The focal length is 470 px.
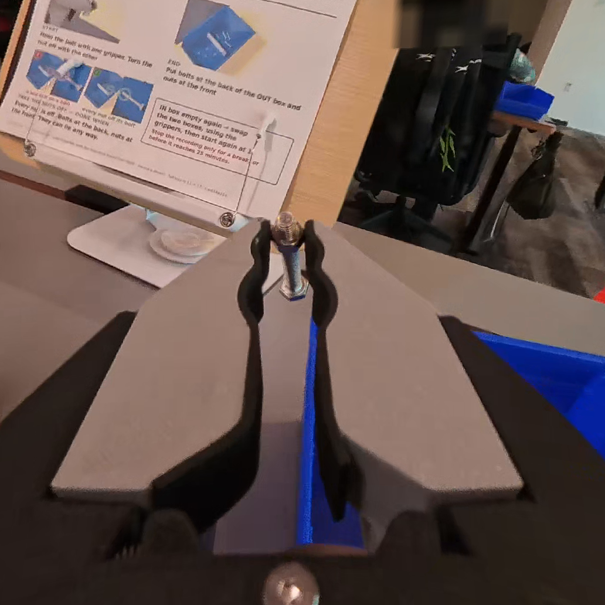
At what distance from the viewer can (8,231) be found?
498 mm

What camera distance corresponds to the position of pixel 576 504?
0.066 metres

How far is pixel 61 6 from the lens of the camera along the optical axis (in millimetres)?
397

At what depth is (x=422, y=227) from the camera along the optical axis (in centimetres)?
228.5

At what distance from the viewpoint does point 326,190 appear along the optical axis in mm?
368

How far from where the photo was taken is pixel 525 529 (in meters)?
0.063

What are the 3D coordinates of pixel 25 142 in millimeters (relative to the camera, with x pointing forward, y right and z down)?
(388, -240, -141)

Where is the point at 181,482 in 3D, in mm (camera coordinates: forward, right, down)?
(67, -17, 24)

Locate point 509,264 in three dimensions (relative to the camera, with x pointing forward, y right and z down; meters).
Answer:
(2.459, 1.053, -0.220)

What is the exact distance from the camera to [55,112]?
1.306 ft

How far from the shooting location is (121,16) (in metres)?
0.386

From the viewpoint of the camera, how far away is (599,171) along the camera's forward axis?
4.515 meters
